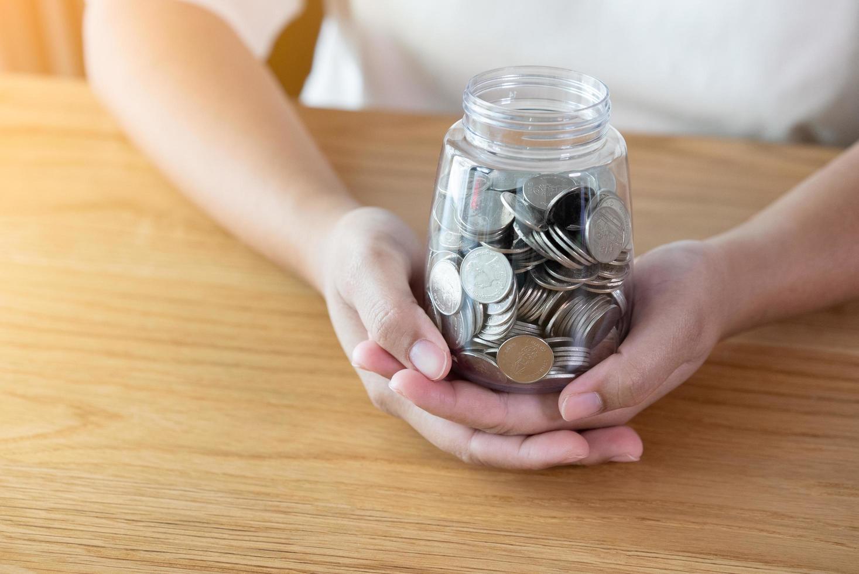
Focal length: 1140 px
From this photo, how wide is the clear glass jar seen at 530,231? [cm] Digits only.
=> 7.8
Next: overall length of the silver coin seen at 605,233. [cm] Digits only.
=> 2.2
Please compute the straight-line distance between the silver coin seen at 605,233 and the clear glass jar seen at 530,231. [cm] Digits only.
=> 3.0
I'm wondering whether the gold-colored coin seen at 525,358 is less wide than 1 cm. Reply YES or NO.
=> NO.
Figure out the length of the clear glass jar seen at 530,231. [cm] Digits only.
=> 12.5
